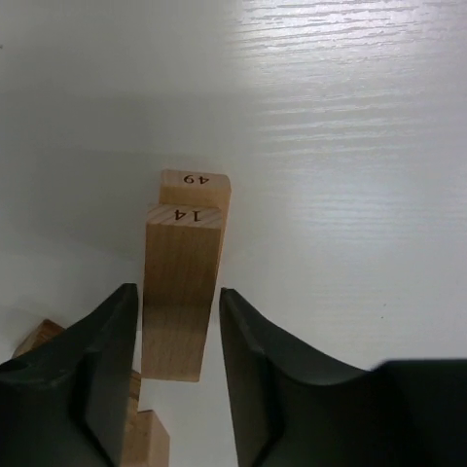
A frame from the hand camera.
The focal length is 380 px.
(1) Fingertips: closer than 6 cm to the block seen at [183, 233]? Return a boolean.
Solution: true
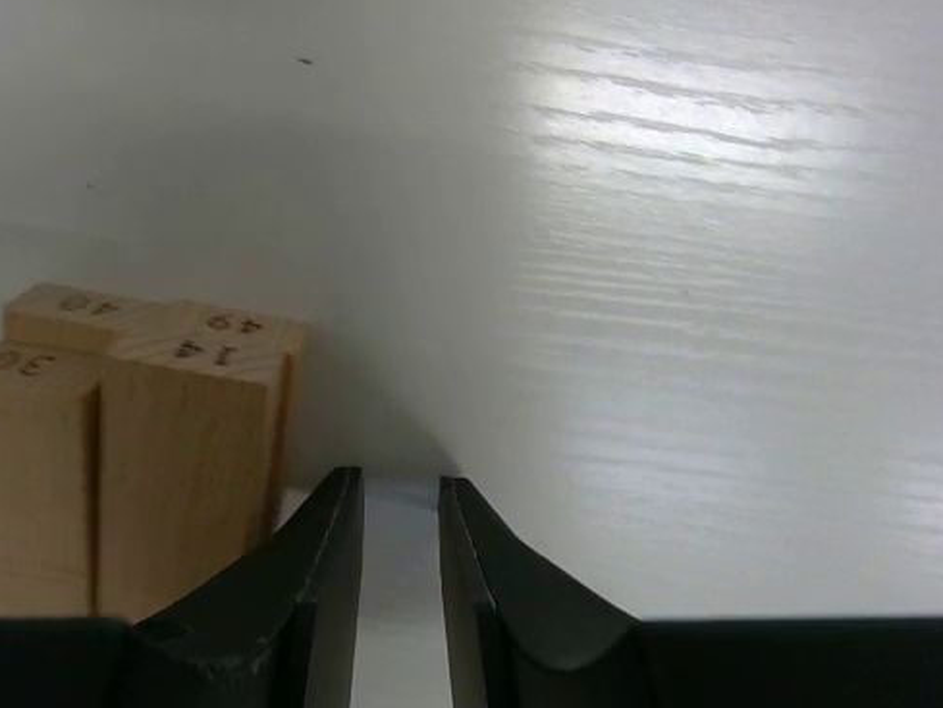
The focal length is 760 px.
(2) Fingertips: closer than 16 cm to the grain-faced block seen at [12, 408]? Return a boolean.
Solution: true
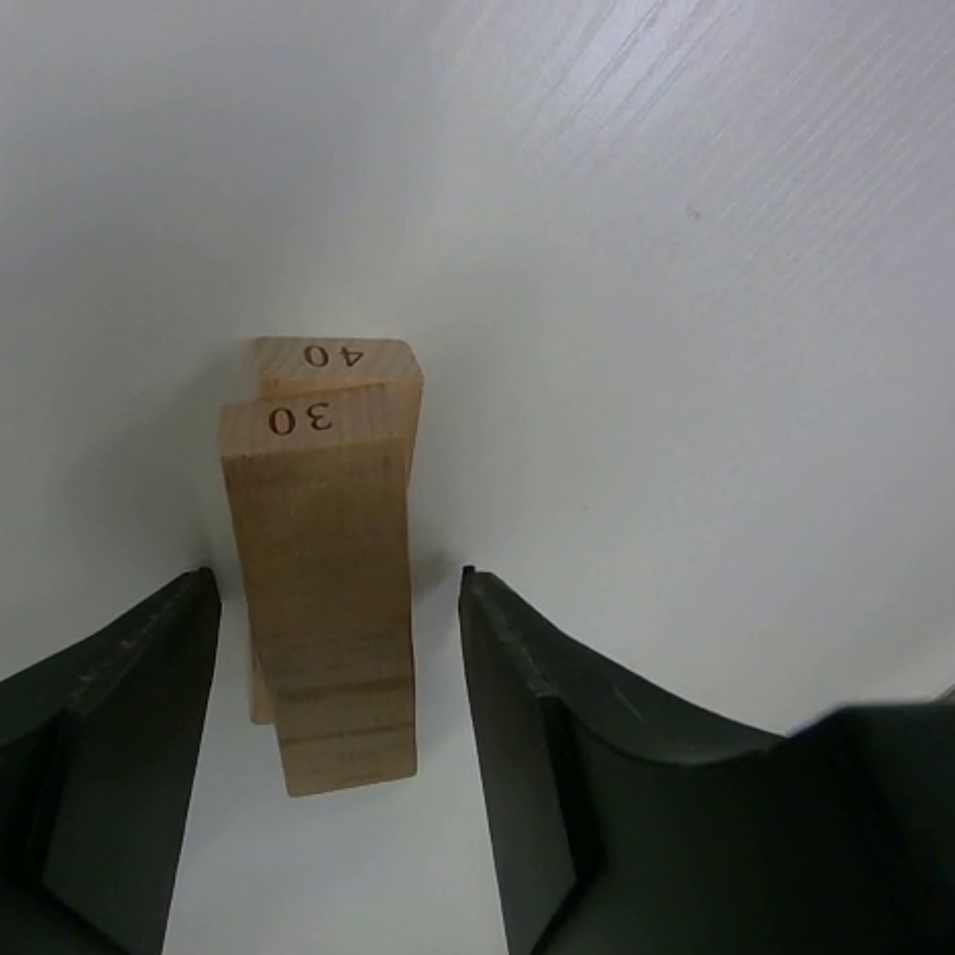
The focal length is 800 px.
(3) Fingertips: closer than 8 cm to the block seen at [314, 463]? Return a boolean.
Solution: true
